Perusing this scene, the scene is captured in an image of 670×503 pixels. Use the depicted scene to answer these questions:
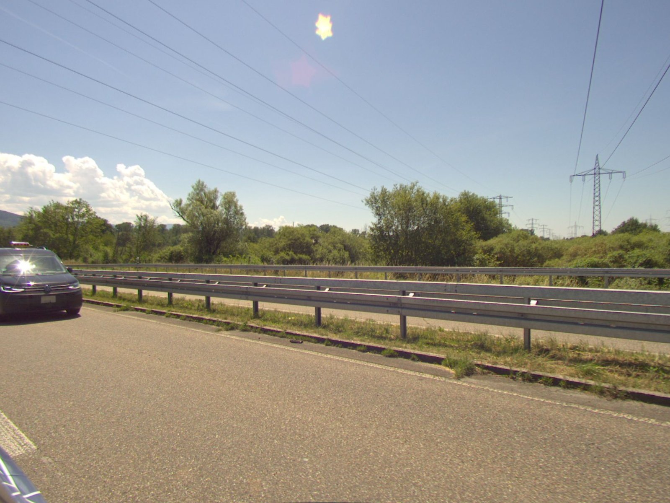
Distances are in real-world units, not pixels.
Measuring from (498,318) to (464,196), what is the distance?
56.3m

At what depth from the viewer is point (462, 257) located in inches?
1276

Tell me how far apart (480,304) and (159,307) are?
909cm

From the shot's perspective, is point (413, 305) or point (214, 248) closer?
point (413, 305)

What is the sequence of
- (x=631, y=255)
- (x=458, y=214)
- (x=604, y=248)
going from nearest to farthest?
(x=631, y=255), (x=604, y=248), (x=458, y=214)

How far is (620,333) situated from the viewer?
4885 millimetres

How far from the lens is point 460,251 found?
3107 centimetres

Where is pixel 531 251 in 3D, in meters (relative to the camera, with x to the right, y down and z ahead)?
(14.85, 0.01, 31.78)

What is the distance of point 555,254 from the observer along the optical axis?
103ft

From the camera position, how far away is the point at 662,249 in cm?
2514

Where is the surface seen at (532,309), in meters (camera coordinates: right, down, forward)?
(2.55, 0.72, 5.44)

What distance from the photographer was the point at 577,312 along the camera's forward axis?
5.13 metres

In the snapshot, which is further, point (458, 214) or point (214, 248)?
point (214, 248)

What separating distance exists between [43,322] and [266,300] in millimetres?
5488

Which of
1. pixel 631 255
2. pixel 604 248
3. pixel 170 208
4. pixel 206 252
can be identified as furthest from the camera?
pixel 170 208

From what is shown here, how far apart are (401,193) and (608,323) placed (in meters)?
30.0

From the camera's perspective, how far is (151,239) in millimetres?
62151

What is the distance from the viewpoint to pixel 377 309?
23.0 ft

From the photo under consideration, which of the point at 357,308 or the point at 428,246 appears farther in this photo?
the point at 428,246

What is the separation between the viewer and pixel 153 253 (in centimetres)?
6272

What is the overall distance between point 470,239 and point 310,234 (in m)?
23.0

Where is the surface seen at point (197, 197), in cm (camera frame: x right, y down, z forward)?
(-1810, -693, 5441)

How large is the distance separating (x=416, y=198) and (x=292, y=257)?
57.2 ft
